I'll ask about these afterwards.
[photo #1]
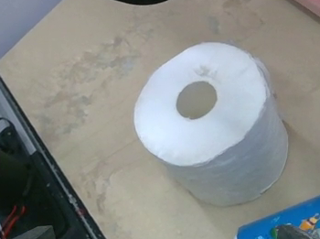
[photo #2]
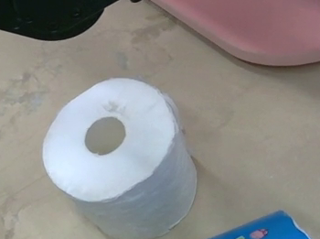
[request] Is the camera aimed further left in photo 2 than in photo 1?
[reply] no
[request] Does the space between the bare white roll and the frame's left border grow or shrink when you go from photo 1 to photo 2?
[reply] shrink
